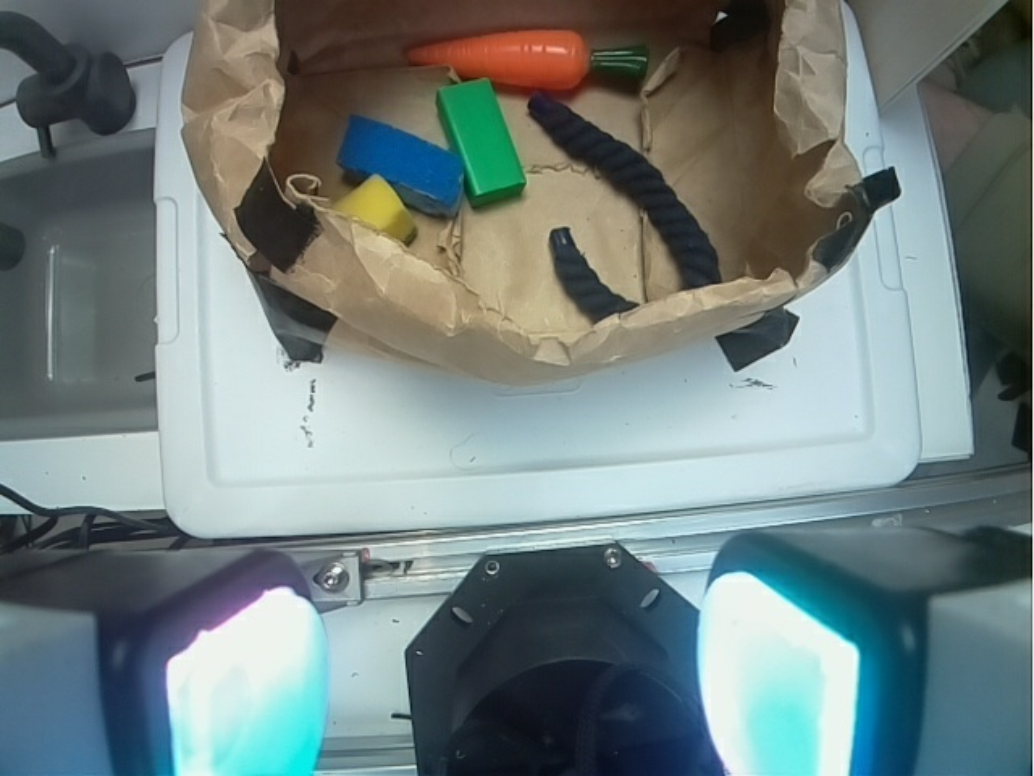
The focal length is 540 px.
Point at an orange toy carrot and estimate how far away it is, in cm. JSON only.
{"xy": [529, 57], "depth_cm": 26.8}
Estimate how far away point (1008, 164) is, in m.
0.300
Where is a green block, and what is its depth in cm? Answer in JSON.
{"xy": [469, 105], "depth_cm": 27.2}
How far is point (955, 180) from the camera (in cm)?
31.8
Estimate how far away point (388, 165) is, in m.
0.263
